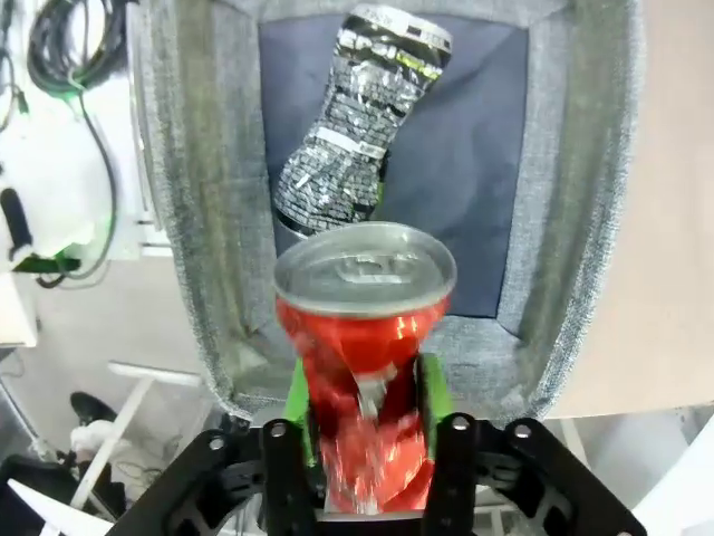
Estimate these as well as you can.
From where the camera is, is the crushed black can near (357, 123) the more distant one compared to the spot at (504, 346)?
no
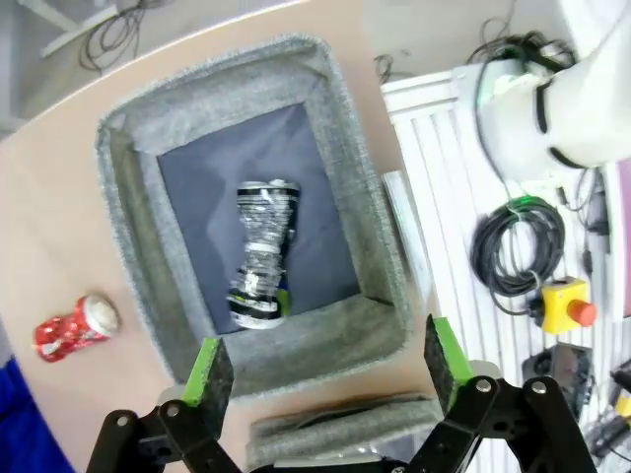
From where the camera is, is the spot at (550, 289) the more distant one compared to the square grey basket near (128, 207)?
yes
